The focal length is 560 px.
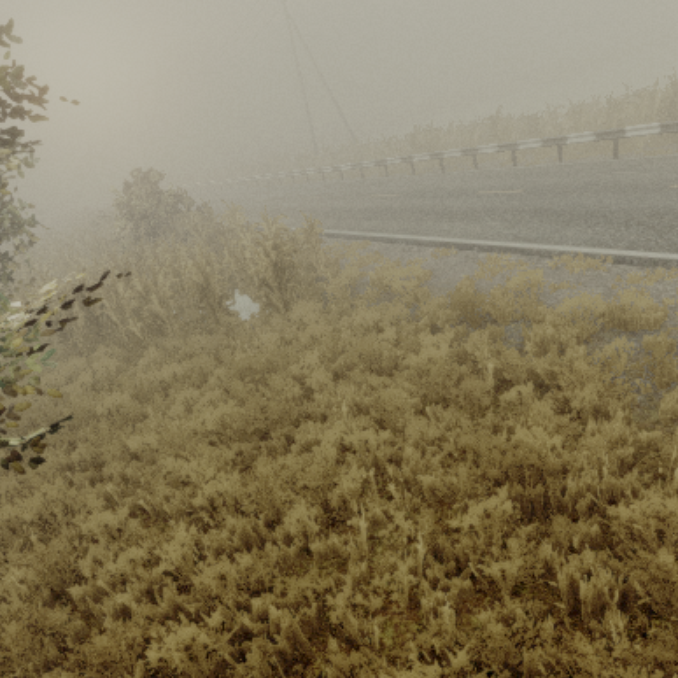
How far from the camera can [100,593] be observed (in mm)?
5444

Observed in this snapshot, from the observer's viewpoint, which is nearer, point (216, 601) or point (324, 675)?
point (324, 675)

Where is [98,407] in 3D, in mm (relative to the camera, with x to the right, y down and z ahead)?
(-4038, 1152, 9063)

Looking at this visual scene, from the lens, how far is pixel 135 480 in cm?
734

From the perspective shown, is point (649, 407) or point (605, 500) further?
point (649, 407)

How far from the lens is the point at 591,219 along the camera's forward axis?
12.4 metres

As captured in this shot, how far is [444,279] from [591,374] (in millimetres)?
5805

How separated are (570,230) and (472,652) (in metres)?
10.2

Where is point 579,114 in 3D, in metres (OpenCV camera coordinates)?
(8.45, -7.92, 21.26)

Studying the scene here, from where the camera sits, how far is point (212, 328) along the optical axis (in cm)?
1239

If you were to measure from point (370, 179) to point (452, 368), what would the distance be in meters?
22.5

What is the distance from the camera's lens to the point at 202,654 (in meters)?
4.21

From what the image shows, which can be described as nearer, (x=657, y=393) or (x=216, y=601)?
(x=216, y=601)

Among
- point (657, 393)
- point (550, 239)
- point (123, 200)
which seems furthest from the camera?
point (123, 200)

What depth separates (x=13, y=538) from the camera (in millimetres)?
6602

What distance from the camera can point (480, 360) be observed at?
7.89 m

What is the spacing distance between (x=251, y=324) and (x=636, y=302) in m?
8.05

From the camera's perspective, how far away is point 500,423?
6.64 m

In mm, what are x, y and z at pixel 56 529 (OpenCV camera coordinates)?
(-3592, 2425, 6728)

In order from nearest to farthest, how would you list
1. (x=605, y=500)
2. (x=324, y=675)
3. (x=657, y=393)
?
(x=324, y=675)
(x=605, y=500)
(x=657, y=393)

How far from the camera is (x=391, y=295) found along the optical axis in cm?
1188
